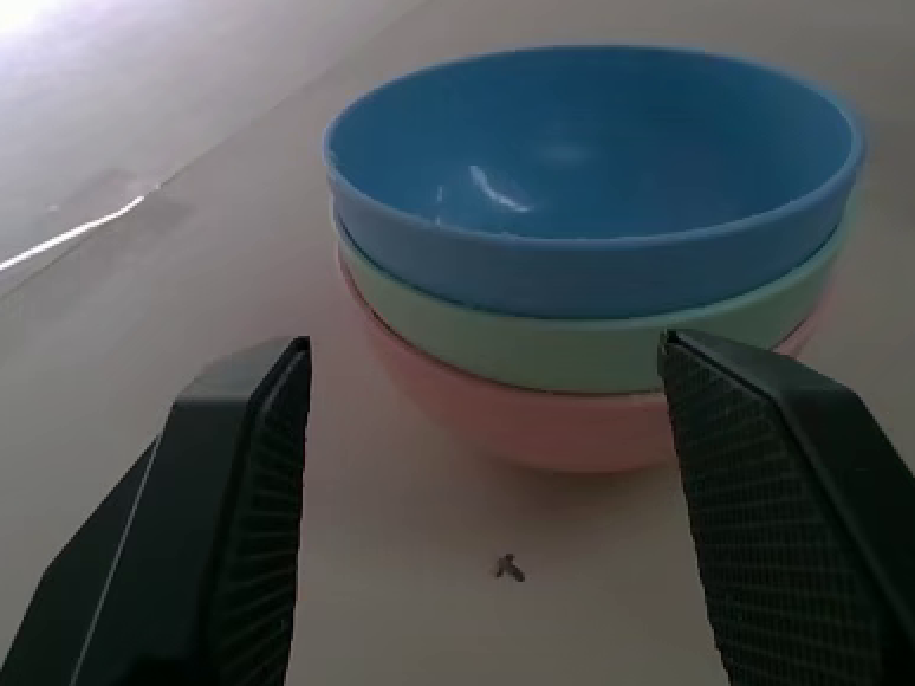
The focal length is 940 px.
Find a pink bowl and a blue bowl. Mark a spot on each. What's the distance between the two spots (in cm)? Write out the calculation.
Pink bowl: pixel (526, 426), depth ≈ 21.1 cm
Blue bowl: pixel (561, 183), depth ≈ 28.6 cm
Difference across the image ≈ 6.6 cm
Depth difference = 28.6 - 21.1 = 7.5 cm
Total distance = sqrt(difference across the image^2 + depth difference^2) = sqrt(6.6^2 + 7.5^2) = 10.0 cm
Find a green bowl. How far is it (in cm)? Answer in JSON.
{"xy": [568, 356], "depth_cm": 19.7}
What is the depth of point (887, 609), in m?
0.061
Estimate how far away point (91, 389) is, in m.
0.286
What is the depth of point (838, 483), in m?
0.068
